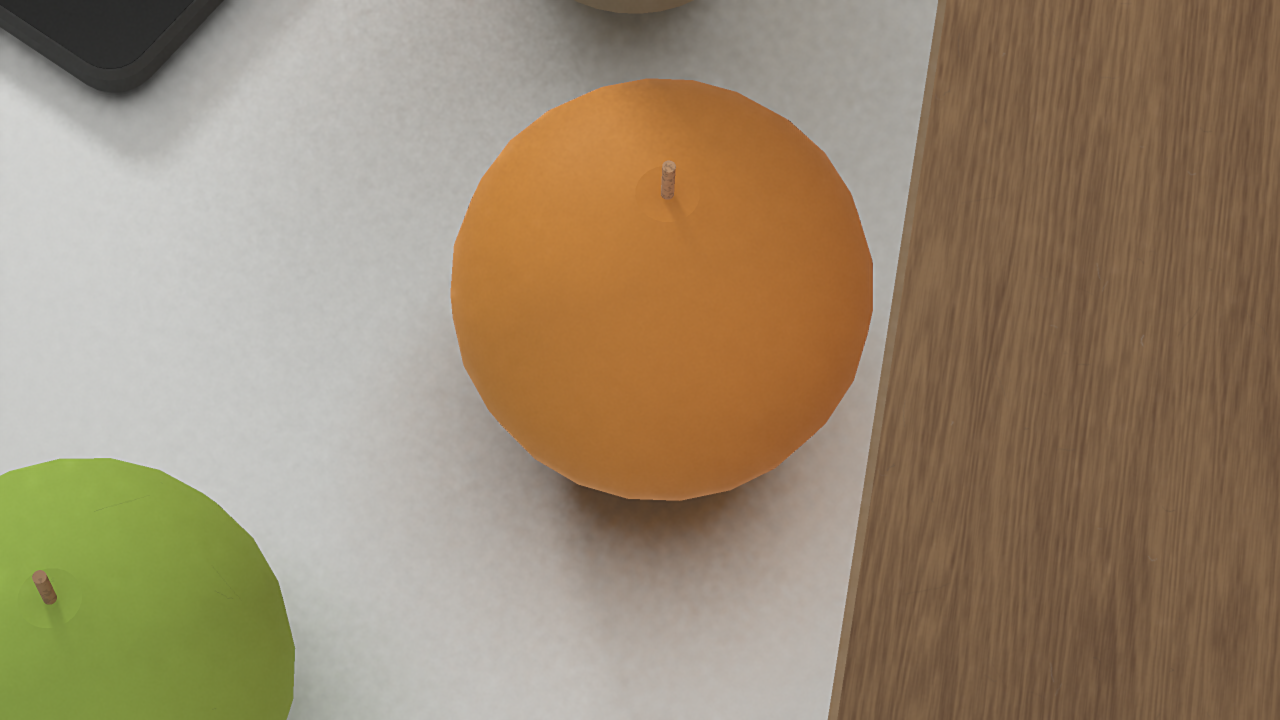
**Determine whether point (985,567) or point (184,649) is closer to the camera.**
Point (184,649)

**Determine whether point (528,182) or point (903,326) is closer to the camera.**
Point (528,182)

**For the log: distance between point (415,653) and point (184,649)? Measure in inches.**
Around 3.1 in

